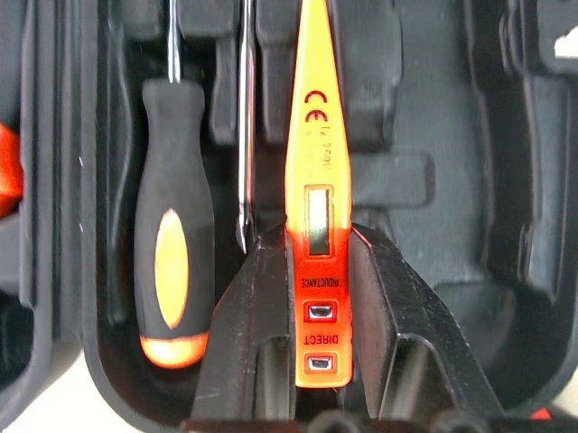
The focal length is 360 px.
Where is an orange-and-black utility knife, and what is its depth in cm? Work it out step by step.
Pixel: (318, 171)
Edges: (285, 194), (350, 193)
Size in pixels = √((350 − 285)² + (194 − 193)²) = 65 px
Real size ≈ 1.7 cm
Depth = focal length × real size / size in pixels = 360 × 1.7 / 65 = 9.4 cm
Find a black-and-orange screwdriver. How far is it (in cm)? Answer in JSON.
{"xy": [175, 220], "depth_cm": 9.4}
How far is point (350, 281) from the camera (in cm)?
8.9
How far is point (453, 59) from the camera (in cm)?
11.2
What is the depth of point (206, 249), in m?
0.095
